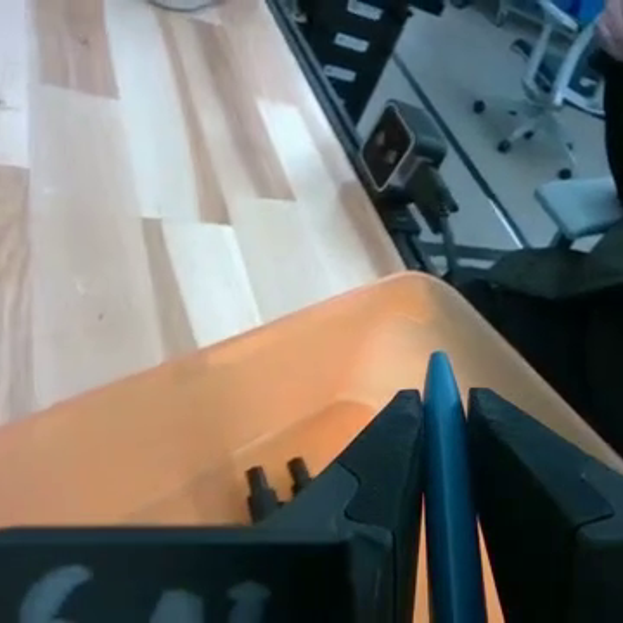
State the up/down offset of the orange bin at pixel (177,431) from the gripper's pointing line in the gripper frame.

down 3.8cm

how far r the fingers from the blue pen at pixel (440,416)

1.2cm

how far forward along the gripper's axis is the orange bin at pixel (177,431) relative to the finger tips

5.4cm

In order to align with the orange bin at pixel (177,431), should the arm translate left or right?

left

